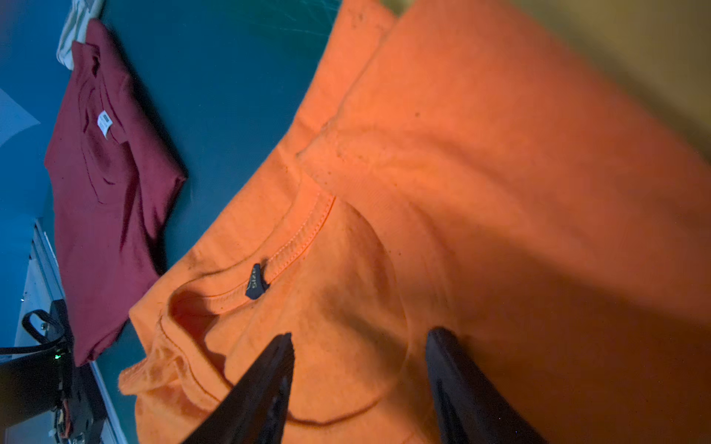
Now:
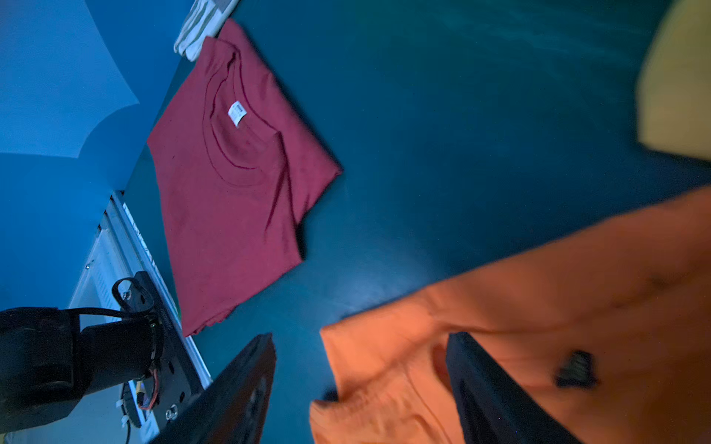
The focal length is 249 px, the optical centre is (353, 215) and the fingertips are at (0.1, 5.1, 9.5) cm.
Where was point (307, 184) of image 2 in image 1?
[150, 195]
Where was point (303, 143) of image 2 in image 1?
[144, 152]
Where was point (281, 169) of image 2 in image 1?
[129, 183]
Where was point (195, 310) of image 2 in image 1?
[82, 338]
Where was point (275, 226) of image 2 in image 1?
[128, 245]
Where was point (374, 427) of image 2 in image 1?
out of view
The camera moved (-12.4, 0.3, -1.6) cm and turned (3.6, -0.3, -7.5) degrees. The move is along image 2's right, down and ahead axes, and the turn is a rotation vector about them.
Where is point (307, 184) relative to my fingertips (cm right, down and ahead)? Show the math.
Match in image 1: (150, 195)
Lens distortion: small
Without the rotation = (150, 195) rotated by (-3.6, 0.3, 7.5) degrees = (157, 185)
Parallax in x = 157 − 307 = -150 px
Pixels from centre = 157 − 353 = -196 px
Depth = (focal length × move right − pixels from centre × move ahead) ÷ parallax = (249 × (-12.4) − (-196) × (-1.6)) ÷ (-150) = (-3087.6 − 313.6) ÷ (-150) = -3401.2 ÷ (-150) = 22.7 cm
Right of the camera ≈ -4.1 cm
Down from the camera ≈ -2.7 cm
From the fingertips = (right, down, depth) − fingertips = (-4.1, -2.7, 22.7) − (0.1, 5.1, 9.5) = (-4.2, -7.8, 13.2) cm
Between the fingers? no
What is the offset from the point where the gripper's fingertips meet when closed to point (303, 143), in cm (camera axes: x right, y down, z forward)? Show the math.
Match in image 1: (144, 152)
Lens distortion: small
Without the rotation = (144, 152) rotated by (-3.6, 0.3, 7.5) degrees = (158, 143)
Parallax in x = 158 − 303 = -145 px
Pixels from centre = 158 − 353 = -195 px
Depth = (focal length × move right − pixels from centre × move ahead) ÷ parallax = (249 × (-12.4) − (-195) × (-1.6)) ÷ (-145) = (-3087.6 − 312) ÷ (-145) = -3399.6 ÷ (-145) = 23.4 cm
Right of the camera ≈ -4.7 cm
Down from the camera ≈ -6.3 cm
From the fingertips = (right, down, depth) − fingertips = (-4.7, -6.3, 23.4) − (0.1, 5.1, 9.5) = (-4.8, -11.4, 13.9) cm
Between the fingers? no
